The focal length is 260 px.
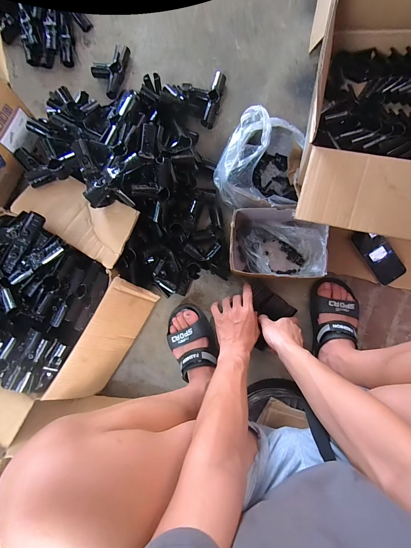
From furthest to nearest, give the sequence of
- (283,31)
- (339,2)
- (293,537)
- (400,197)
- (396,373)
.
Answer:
(283,31)
(339,2)
(400,197)
(396,373)
(293,537)

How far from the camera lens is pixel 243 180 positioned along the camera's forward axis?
22.59 inches

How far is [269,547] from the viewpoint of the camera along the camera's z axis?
0.238m

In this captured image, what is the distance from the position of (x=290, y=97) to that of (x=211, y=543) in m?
0.866

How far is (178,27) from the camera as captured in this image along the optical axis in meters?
0.718

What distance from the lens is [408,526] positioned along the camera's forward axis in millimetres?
239

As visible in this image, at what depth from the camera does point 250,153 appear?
0.558 m

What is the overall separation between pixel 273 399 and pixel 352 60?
0.755 metres

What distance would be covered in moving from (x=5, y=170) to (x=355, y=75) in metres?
0.824

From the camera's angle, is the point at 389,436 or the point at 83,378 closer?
the point at 389,436

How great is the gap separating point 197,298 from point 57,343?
0.326 metres

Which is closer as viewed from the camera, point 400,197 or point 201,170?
point 400,197

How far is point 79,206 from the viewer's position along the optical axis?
58.8 cm

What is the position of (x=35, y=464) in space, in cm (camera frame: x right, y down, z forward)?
(-15.8, 17.7, 24.4)

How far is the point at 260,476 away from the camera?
38.1 cm

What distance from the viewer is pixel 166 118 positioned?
0.659m

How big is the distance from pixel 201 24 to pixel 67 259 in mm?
726

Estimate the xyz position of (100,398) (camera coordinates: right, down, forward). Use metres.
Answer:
(-0.258, 0.305, 0.647)

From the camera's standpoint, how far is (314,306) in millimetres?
632

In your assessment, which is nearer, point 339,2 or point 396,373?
point 396,373

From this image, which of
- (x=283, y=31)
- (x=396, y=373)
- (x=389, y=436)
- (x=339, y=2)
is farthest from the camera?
(x=283, y=31)

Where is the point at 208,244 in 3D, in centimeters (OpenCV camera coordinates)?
(0.6, -7.4, 65.6)

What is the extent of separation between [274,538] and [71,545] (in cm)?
18.3
